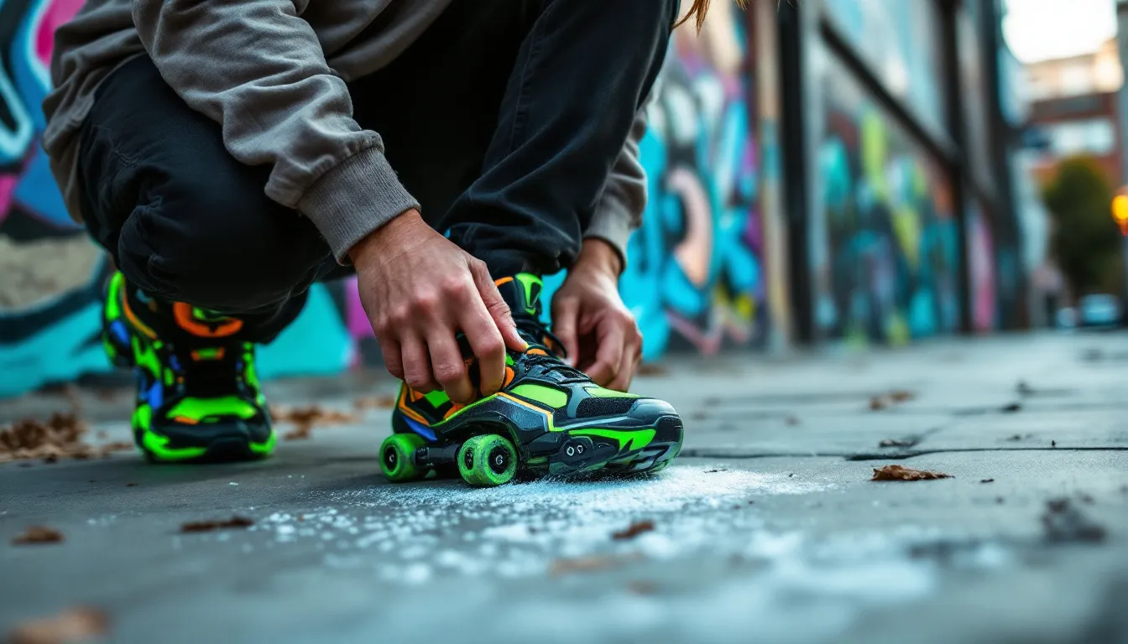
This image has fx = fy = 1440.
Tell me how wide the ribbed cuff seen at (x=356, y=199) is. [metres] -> 0.09 meters
